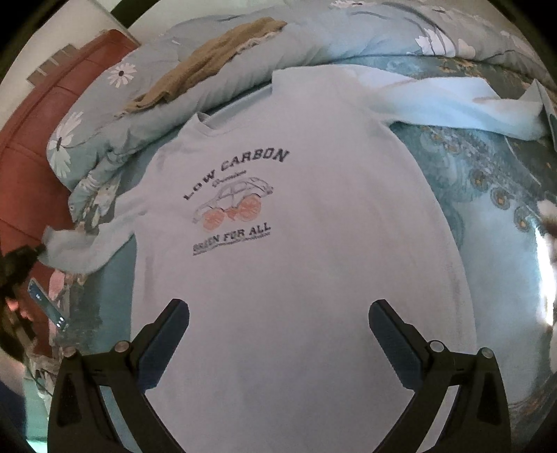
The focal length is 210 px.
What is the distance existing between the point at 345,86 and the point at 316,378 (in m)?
0.31

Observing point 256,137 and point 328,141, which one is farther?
point 256,137

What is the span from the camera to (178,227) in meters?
0.23

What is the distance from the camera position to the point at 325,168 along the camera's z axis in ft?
0.59

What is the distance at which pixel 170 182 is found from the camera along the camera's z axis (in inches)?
11.15

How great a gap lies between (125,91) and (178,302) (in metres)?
0.83

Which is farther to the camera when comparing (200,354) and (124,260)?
(124,260)

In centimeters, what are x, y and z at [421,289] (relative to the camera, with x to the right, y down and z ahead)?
(9.5, 3.5, 11.6)

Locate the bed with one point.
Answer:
(487, 244)

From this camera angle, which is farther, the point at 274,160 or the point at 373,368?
the point at 274,160

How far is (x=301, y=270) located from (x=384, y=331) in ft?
0.27

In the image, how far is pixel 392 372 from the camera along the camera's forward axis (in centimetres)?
10.4

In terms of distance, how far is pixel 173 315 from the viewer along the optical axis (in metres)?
0.09

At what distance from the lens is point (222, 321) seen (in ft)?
0.55

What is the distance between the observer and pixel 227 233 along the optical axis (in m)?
0.20

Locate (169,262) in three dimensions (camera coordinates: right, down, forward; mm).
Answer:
(-125, 28, 220)

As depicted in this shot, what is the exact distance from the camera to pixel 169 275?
8.34 inches

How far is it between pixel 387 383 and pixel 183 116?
46.2 cm
